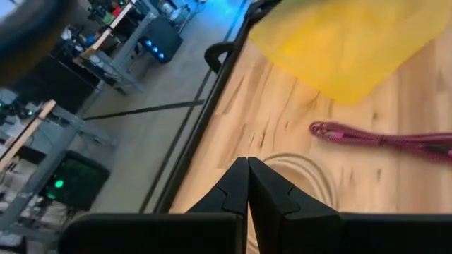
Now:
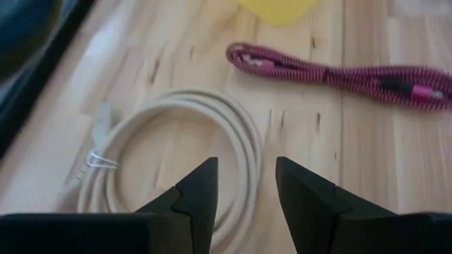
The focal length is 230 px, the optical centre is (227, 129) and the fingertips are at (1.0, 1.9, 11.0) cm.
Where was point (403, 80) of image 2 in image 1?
[445, 145]
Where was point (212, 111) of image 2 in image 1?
[301, 168]
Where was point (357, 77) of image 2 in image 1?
[406, 142]
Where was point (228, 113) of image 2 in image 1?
[312, 169]
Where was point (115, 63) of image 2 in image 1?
[237, 135]
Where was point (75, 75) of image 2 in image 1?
[213, 142]
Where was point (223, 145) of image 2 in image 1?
[308, 190]
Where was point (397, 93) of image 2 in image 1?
[439, 154]
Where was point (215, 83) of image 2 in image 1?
[303, 148]
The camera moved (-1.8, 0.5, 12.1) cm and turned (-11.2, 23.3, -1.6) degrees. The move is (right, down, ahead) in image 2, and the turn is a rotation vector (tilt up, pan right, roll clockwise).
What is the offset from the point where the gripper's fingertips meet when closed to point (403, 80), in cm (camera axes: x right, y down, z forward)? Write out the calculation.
Same point in image 1: (445, 145)
Lens distortion: small
Corrected for the turn = (445, 145) rotated by (11.2, -23.3, 1.6) degrees = (312, 104)
Disparity in x = 312 - 403 = -91 px
Pixels from centre = 312 - 227 = 85 px
Depth = (focal length · move right - pixels from centre · move ahead) / disparity = (230 · (-1.8) - 85 · 12.1) / (-91) = (-414 - 1028.5) / (-91) = -1442.5 / (-91) = 15.9 cm
Right of the camera ≈ 12.4 cm
Down from the camera ≈ -3.4 cm
From the fingertips = (right, down, depth) - fingertips = (12.4, -3.4, 15.9) - (1.0, 1.9, 11.0) = (11.4, -5.3, 4.9) cm
Would the fingertips close on that exact spot? no
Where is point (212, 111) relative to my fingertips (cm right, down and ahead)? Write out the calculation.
Same point in image 1: (301, 168)
Lens distortion: small, but the shift is too small to rely on once the turn is undone
Estimated depth ≈ 19.0 cm
Right of the camera = (x - centre x) · depth / focal length = (212 - 227) · 19.0 / 230 = -1.2 cm
Down from the camera = (y - centre y) · depth / focal length = (111 - 129) · 19.0 / 230 = -1.5 cm
From the fingertips = (right, down, depth) - fingertips = (-1.2, -1.5, 19.0) - (1.0, 1.9, 11.0) = (-2.2, -3.4, 8.0) cm
Would the fingertips close on that exact spot? no
